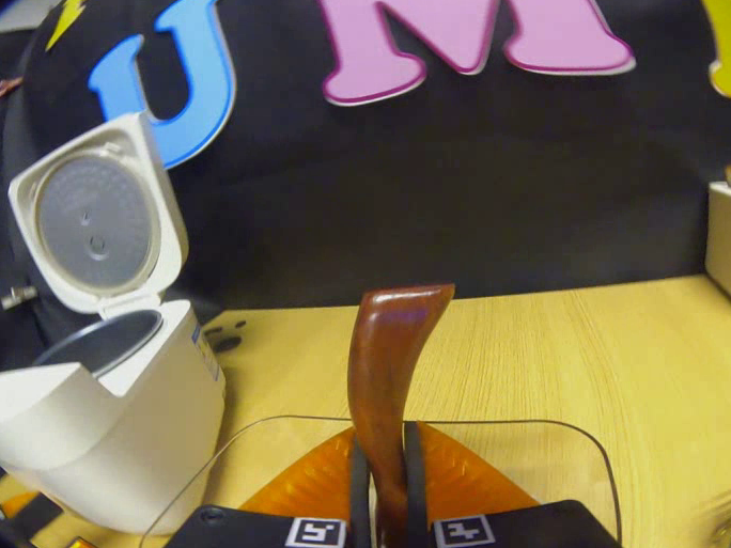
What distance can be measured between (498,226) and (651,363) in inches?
10.47

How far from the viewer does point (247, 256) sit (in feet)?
1.74

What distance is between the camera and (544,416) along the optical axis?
25.6 cm

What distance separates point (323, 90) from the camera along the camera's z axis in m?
0.34

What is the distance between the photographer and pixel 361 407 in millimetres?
101

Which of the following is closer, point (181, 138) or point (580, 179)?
point (580, 179)

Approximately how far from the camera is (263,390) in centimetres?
40.1

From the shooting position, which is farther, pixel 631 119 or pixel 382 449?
pixel 631 119

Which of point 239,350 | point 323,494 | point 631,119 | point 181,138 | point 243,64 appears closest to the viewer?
point 323,494

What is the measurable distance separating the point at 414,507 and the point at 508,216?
39.3 cm

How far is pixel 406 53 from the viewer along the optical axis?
0.971 ft

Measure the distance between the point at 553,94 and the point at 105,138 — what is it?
48.7 centimetres

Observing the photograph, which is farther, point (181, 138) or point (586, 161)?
point (181, 138)

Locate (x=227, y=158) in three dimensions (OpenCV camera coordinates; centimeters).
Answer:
(-19.0, -17.9, 41.8)

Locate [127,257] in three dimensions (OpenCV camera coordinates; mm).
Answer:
(-281, -23, 336)

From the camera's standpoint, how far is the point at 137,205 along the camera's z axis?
1.008 ft

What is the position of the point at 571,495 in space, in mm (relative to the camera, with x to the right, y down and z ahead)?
(149, 184, 167)

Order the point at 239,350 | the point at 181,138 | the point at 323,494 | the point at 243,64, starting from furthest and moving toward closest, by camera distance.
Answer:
the point at 239,350
the point at 181,138
the point at 243,64
the point at 323,494

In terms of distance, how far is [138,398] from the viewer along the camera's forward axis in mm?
180

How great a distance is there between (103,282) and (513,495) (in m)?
0.47

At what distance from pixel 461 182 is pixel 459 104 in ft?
0.35

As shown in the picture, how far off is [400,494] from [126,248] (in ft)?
1.29

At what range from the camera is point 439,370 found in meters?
0.37
